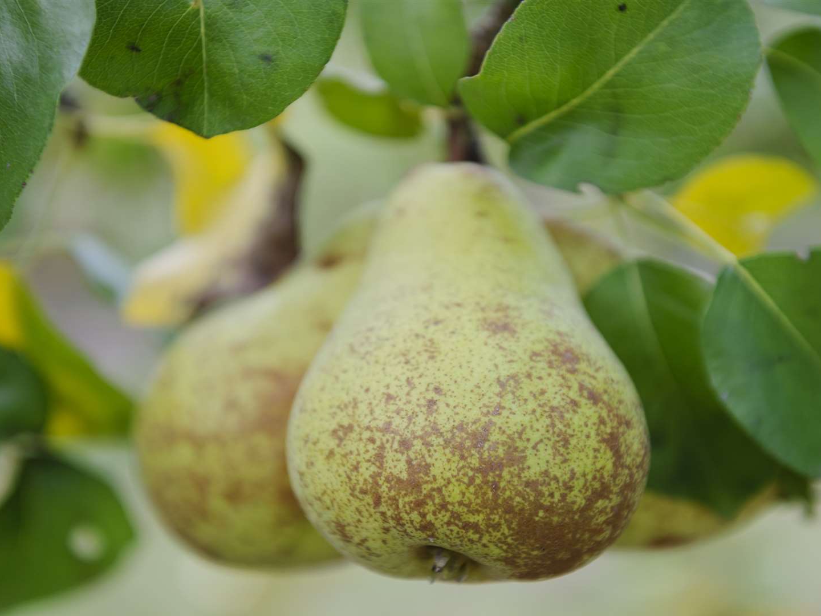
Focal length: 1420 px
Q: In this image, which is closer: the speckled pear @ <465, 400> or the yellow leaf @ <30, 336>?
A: The speckled pear is closer to the camera.
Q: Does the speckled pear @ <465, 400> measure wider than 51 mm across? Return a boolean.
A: true
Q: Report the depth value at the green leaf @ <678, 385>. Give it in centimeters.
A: 30.3 cm.
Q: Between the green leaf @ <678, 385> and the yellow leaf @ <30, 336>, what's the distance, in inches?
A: 6.2 in or so.
